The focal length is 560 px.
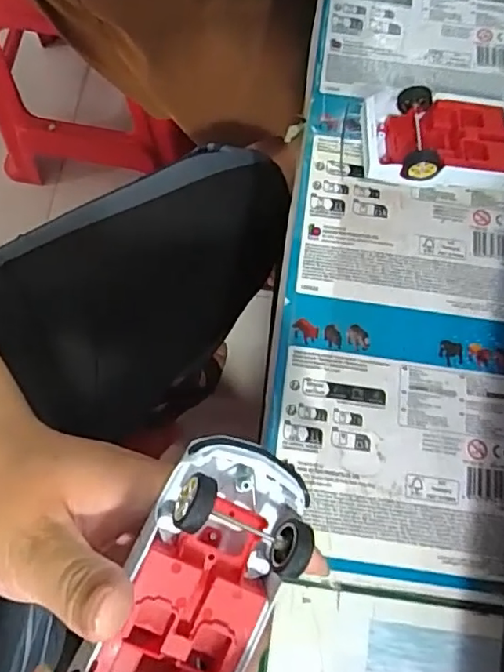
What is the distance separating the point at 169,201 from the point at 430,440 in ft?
0.98

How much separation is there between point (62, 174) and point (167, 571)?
1041 millimetres

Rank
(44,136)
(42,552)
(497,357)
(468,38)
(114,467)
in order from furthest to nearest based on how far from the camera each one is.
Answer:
(44,136) → (468,38) → (497,357) → (114,467) → (42,552)

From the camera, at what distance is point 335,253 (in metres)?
0.34

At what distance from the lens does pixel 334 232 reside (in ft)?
1.13

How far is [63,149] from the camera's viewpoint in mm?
985

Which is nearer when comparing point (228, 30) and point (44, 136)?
point (228, 30)

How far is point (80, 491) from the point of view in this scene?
0.705ft

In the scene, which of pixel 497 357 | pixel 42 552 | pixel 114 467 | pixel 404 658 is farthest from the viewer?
pixel 497 357

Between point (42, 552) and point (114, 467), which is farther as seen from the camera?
point (114, 467)

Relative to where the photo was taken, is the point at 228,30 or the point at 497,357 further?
the point at 228,30

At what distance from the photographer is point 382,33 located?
1.248 feet

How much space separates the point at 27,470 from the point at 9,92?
0.87 metres

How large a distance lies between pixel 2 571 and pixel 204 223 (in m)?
0.34

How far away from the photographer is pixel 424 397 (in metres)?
0.32

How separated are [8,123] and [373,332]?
862 millimetres

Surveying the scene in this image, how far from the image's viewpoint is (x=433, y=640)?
29.5cm

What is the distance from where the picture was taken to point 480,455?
31.6 cm

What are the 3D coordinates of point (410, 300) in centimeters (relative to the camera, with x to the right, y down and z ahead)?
(9.5, -2.2, 33.6)

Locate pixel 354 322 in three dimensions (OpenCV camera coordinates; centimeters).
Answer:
(6.1, -0.8, 33.1)

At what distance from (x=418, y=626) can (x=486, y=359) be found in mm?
148

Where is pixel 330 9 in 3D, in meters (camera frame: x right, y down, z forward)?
(0.055, -0.230, 0.379)

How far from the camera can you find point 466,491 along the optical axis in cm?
31.1
